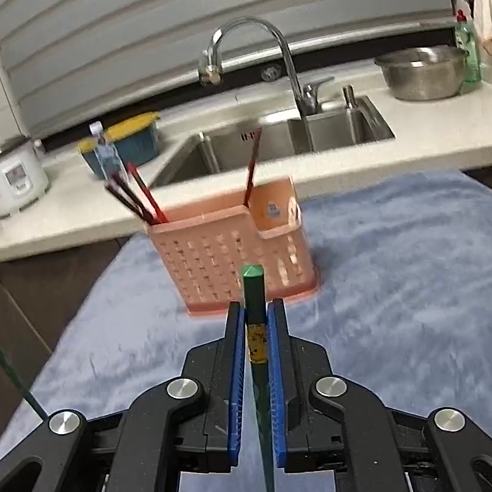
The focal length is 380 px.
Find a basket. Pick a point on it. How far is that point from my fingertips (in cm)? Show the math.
Where the fingertips would meet: at (260, 325), depth ≈ 12.9 cm
Basket: at (205, 243), depth ≈ 44.6 cm
Ahead = object depth - fingertip depth = 44.6 - 12.9 = 31.7 cm
Right of the fingertips ≈ -6.2 cm
Down from the fingertips ≈ -0.9 cm
Distance = sqrt(ahead^2 + right^2 + down^2) = sqrt(31.7^2 + (-6.2)^2 + (-0.9)^2) = 32.3 cm
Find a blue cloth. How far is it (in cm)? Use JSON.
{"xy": [441, 301], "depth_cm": 38.8}
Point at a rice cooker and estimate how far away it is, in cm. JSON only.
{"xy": [10, 176], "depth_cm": 105.2}
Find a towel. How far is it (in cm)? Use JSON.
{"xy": [489, 7], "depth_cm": 68.4}
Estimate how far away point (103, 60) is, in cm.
121.2
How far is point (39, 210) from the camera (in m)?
1.045
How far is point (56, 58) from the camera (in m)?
1.214
